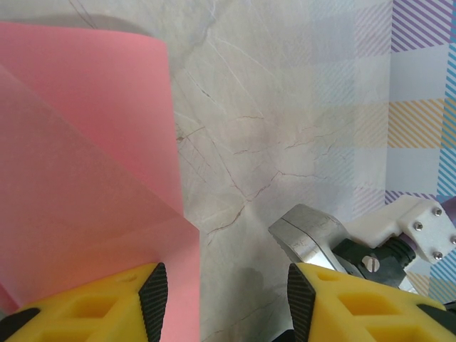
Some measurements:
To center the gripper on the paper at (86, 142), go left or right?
Left.
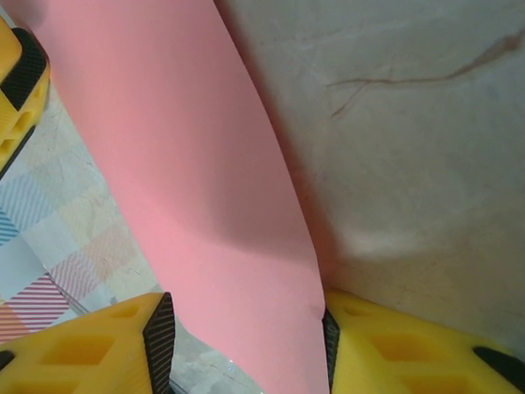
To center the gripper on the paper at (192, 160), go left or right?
Left.
